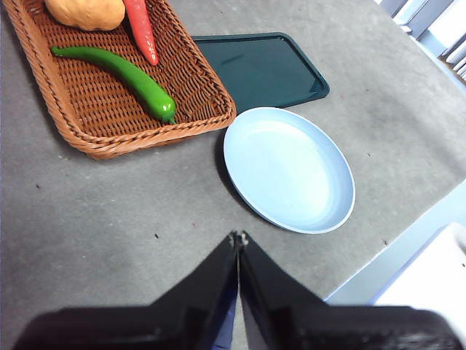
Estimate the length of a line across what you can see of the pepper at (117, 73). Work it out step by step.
Physical size ≈ 14.3 cm
Edges: (73, 46), (176, 111)
Apparent size = √((176 − 73)² + (111 − 46)²) = 122 px
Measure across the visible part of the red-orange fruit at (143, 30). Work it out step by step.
Physical size ≈ 2.6 cm
Edges: (132, 34), (151, 29)
Apparent size = √((151 − 132)² + (34 − 29)²) = 20 px
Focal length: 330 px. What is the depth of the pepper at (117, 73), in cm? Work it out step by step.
Distance = focal length × physical size ÷ apparent size = 330 × 14.3 ÷ 122 = 38.7 cm
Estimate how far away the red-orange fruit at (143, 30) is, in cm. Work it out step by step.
Distance = focal length × physical size ÷ apparent size = 330 × 2.6 ÷ 20 = 42.9 cm
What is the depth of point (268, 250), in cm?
38.8
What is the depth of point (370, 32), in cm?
83.6
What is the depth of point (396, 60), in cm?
80.9
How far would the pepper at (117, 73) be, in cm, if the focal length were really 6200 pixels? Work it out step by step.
Distance = focal length × physical size ÷ apparent size = 6200 × 14.3 ÷ 122 = 726.7 cm
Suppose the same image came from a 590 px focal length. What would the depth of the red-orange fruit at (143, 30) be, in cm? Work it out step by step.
Distance = focal length × physical size ÷ apparent size = 590 × 2.6 ÷ 20 = 76.7 cm
